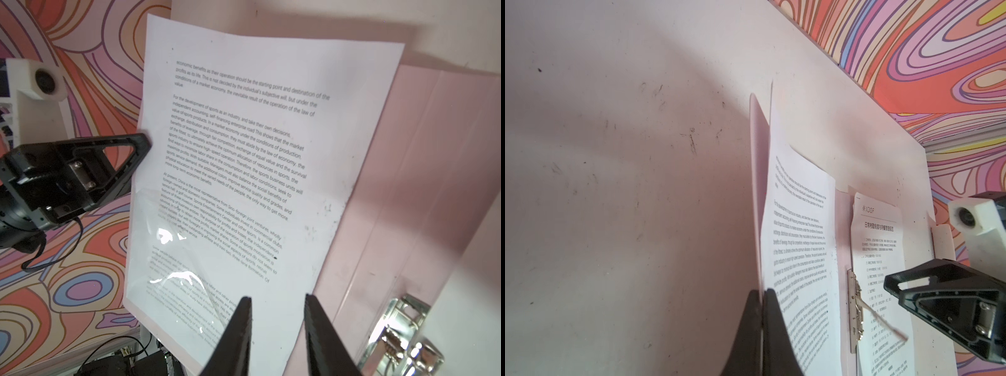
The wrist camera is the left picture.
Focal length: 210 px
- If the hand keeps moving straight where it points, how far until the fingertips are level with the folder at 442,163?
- Approximately 3.5 centimetres
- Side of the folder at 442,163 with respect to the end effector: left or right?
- Right
